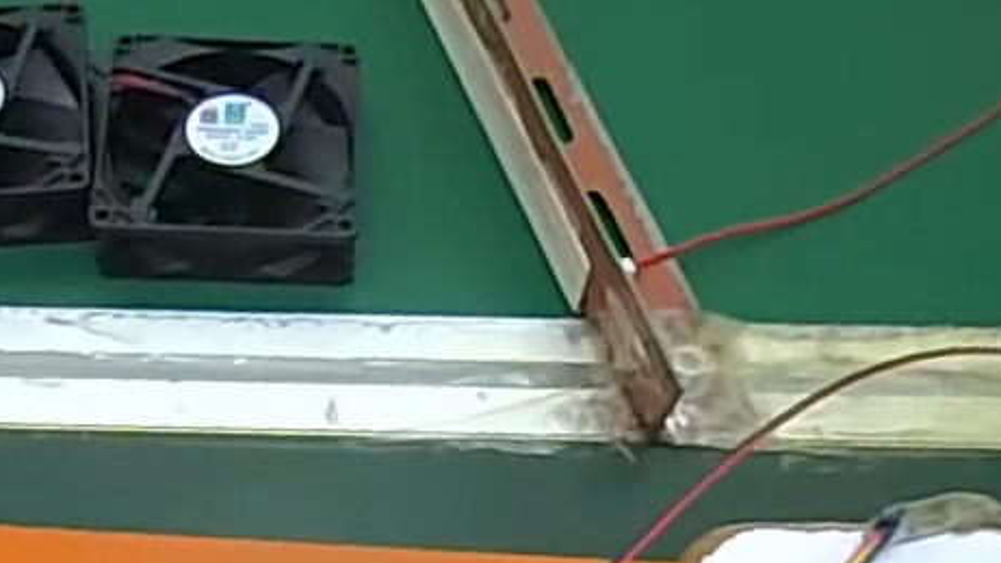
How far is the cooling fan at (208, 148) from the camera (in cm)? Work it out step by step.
Edge pixels: (94, 161), (356, 161)
True span: about 8.3 cm
Span in the image = 356 - 94 = 262 px
Focal length: about 1300 px
Depth = focal length * true span / span in the image = 1300 * 8.3 / 262 = 41.2 cm
